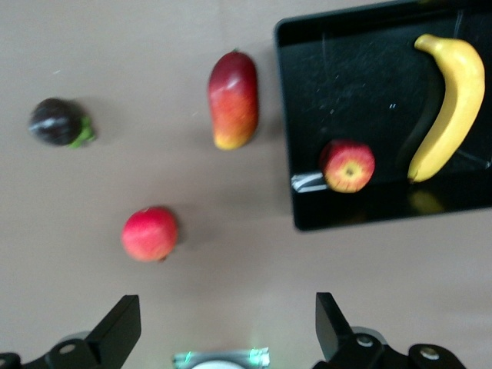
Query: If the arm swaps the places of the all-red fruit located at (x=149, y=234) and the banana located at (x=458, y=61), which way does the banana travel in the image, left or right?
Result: Left
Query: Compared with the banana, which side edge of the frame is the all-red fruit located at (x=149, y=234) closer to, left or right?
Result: Left
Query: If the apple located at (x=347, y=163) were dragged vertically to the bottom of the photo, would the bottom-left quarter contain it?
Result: No
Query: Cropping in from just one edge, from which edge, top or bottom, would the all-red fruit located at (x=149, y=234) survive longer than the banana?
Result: Top
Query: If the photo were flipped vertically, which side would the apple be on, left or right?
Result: Right
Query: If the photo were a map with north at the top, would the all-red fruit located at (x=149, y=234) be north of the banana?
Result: No
